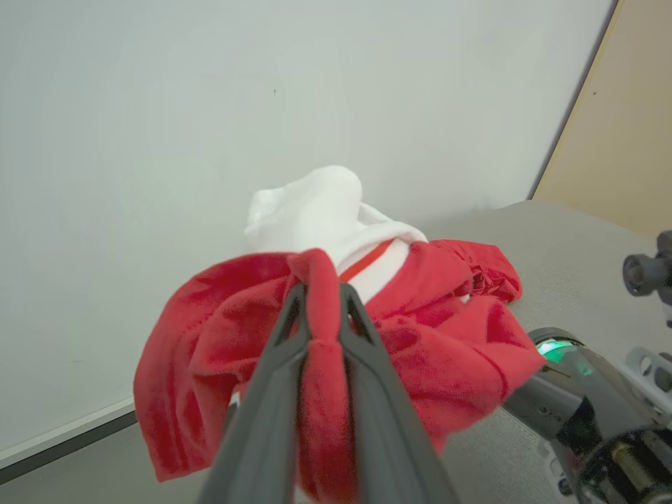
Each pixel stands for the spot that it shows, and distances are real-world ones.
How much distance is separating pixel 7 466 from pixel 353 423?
0.741 m

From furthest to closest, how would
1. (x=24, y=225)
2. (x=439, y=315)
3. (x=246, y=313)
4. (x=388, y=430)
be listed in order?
1. (x=24, y=225)
2. (x=439, y=315)
3. (x=246, y=313)
4. (x=388, y=430)

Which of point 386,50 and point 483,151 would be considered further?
point 483,151

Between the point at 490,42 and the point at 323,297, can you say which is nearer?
the point at 323,297

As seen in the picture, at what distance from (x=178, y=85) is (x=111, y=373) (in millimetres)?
482

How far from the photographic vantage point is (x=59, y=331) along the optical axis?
1.527 ft

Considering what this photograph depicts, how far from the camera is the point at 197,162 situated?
51.1cm

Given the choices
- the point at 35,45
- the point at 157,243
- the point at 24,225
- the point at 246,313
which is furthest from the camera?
the point at 157,243

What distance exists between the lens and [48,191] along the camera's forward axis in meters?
0.392

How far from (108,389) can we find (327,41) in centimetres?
71.0

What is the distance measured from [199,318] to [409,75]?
2.501ft

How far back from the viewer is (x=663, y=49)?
1128 mm

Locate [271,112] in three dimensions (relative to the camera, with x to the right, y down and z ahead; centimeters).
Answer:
(-10.5, -22.9, 56.1)

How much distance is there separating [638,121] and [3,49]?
1.674 metres

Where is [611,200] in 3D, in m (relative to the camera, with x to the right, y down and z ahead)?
(1.034, -0.193, 1.322)

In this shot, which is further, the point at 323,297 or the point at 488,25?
the point at 488,25

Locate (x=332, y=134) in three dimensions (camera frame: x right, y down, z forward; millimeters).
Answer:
(-6, -227, 668)

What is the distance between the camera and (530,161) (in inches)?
54.77

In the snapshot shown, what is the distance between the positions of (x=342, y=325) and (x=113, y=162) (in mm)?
474

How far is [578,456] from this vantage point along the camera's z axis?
0.135 meters

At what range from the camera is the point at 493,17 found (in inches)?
33.02

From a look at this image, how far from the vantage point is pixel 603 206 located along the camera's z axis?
134.6 centimetres

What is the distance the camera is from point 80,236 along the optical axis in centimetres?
43.7
